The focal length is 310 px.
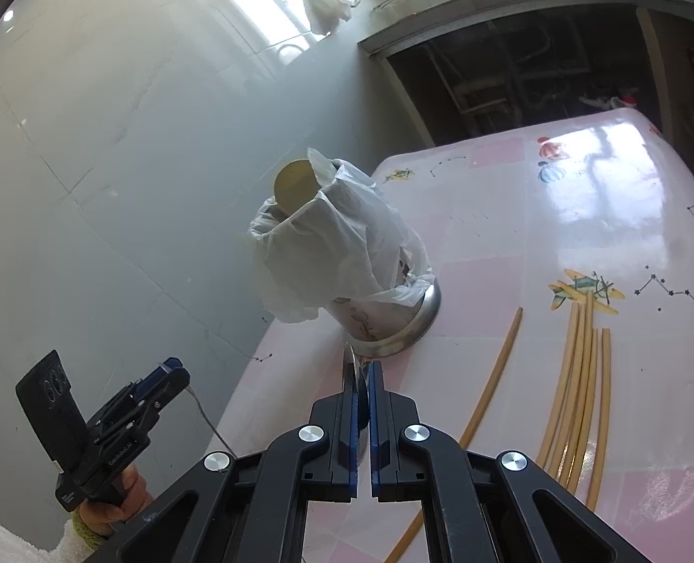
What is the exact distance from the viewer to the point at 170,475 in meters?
0.509

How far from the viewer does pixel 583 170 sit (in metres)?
0.290

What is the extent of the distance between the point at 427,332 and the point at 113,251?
577mm

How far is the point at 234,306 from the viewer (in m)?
0.668

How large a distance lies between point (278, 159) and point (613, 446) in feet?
2.713

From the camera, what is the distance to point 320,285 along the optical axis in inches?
9.02

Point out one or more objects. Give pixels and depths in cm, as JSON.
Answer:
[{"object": "chopsticks", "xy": [578, 395], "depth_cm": 15.9}]

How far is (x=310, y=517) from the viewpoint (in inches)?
8.35

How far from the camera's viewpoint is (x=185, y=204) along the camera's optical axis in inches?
22.87

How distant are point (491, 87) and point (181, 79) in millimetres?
1383

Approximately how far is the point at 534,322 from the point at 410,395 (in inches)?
4.89

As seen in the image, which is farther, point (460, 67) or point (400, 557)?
point (460, 67)

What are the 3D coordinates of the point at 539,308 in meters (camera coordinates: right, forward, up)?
(0.165, 0.227, -0.021)

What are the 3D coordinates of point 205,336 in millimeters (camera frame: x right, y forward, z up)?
(-312, 616, -115)

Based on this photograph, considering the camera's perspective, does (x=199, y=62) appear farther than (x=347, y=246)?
Yes

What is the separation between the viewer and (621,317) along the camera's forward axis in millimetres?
169

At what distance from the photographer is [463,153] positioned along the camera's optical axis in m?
0.485

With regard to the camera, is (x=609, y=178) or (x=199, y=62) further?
(x=199, y=62)
